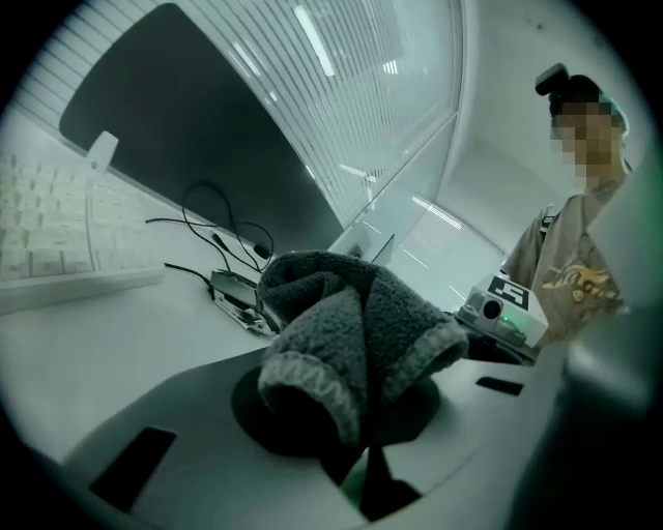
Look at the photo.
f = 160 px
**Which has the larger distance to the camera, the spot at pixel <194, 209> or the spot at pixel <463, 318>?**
the spot at pixel <194, 209>

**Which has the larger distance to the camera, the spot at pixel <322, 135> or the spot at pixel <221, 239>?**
the spot at pixel <322, 135>

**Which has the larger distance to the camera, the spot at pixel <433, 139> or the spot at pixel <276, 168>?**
the spot at pixel <433, 139>

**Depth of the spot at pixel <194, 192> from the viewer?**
220 mm

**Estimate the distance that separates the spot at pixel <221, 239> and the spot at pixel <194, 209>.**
82 mm

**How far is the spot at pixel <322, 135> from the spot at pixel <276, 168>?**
191 mm

